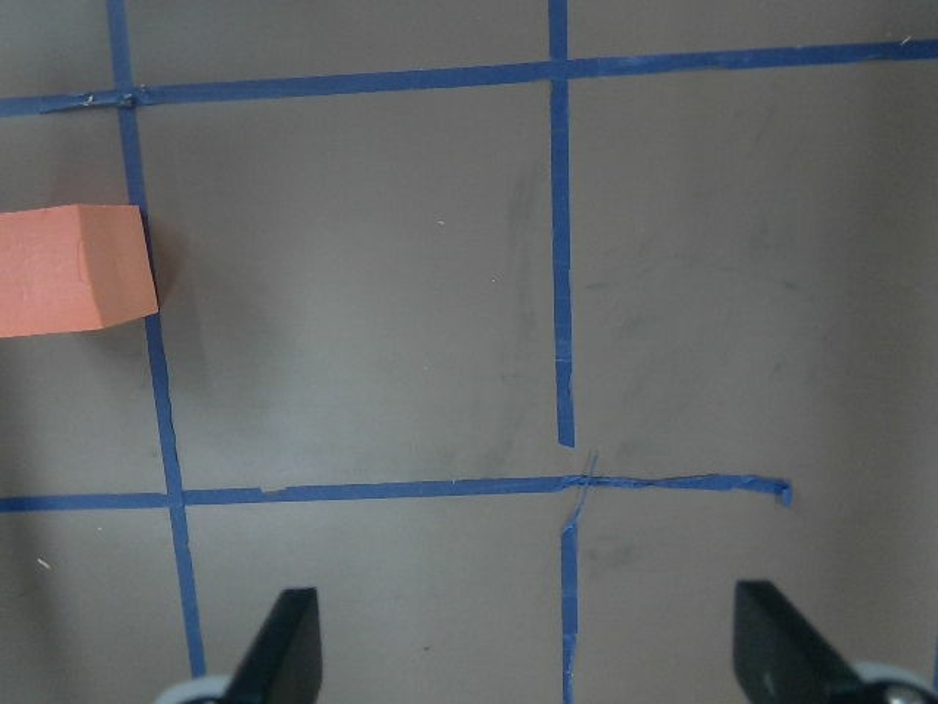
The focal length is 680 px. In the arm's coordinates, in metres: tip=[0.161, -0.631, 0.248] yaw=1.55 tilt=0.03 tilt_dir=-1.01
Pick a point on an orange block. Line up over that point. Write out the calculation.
Orange block: at (74, 260)
Going straight down, the gripper lands at: (505, 400)
Offset right in the image ≈ -0.216 m
Offset up in the image ≈ 0.088 m
Image right, in the arm's axes = (cos(yaw), sin(yaw)) = (cos(1.55), sin(1.55)) = (0.021, 1.000)
Image up, in the arm's axes = (-sin(yaw), cos(yaw)) = (-1.000, 0.021)
Move = offset right × image right + offset up × image up = -0.216 × (0.021, 1.000) + 0.088 × (-1.000, 0.021) = (-0.093, -0.214) m
Goal = tip + move = (0.161, -0.631) + (-0.093, -0.214) = (0.068, -0.845) m
Length of the move = √((-0.093)² + (-0.214)²) = 0.233 m
Already lined up (within 0.02 m)? 0.233 ≥ 0.02, so no
